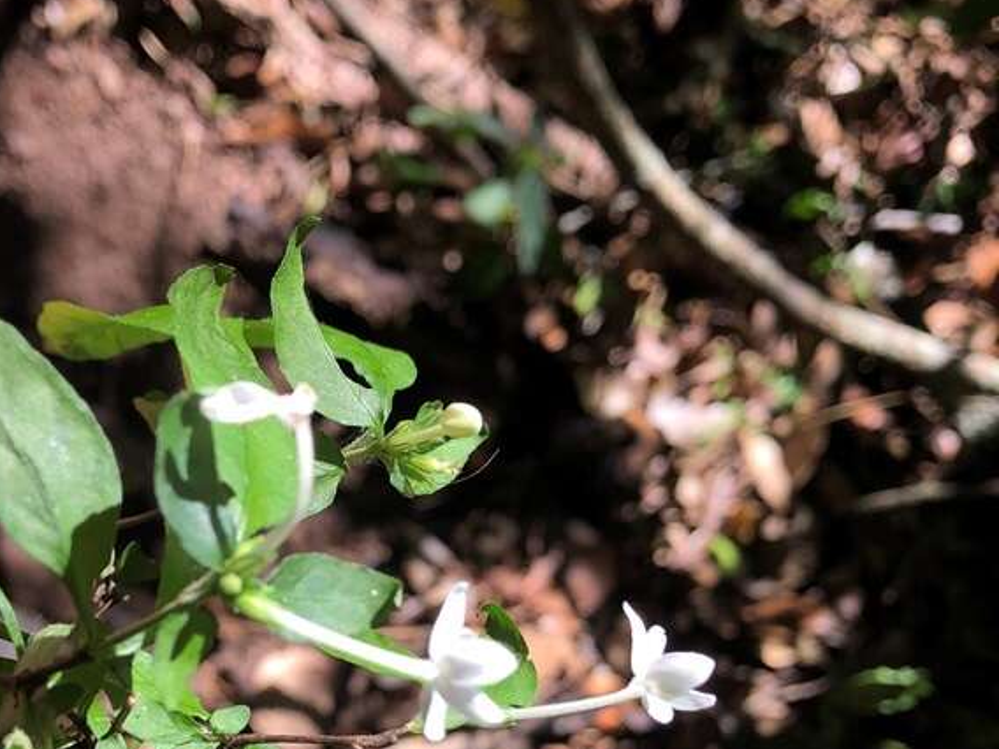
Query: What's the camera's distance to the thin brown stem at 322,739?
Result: roughly 0.220 m
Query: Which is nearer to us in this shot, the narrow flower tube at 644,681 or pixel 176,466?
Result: pixel 176,466
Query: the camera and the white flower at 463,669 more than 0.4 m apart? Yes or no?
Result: no
